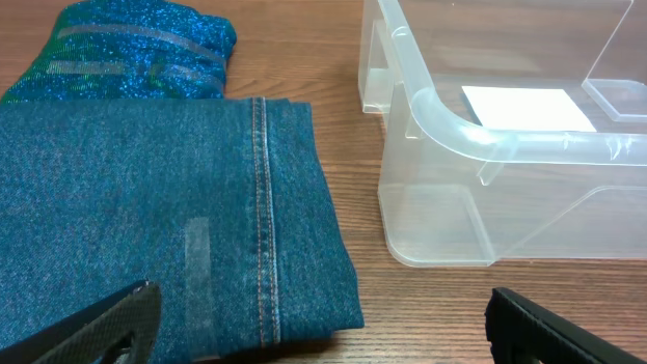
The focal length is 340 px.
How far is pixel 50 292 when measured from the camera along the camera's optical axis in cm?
16.3

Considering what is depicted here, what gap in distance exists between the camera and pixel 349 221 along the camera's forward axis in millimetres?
260

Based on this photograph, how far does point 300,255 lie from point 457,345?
114mm

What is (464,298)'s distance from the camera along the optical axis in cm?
22.6

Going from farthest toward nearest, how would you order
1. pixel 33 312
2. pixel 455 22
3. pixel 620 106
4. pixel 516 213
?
1. pixel 620 106
2. pixel 455 22
3. pixel 516 213
4. pixel 33 312

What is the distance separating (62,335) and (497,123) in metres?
0.375

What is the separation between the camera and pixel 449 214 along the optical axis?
195mm

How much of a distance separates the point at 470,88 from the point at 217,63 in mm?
279

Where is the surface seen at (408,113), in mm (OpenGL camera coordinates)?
(42, 34, -166)

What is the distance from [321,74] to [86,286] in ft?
1.006

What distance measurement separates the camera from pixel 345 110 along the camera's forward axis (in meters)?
0.348

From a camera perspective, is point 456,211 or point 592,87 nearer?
point 456,211

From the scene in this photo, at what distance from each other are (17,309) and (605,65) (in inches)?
22.04

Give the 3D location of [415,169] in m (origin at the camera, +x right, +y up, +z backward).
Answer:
(0.047, 0.006, -0.173)

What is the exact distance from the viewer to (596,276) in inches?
9.58

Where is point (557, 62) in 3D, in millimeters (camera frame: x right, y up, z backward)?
(268, 137, -383)

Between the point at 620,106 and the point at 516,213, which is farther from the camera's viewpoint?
the point at 620,106

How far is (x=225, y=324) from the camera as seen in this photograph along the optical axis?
164 mm

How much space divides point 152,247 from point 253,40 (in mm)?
327

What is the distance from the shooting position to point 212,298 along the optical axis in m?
0.169

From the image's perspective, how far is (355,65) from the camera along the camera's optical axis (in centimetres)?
40.6

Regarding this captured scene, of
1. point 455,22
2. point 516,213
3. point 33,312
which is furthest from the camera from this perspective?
point 455,22

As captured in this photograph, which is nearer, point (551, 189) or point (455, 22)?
point (551, 189)
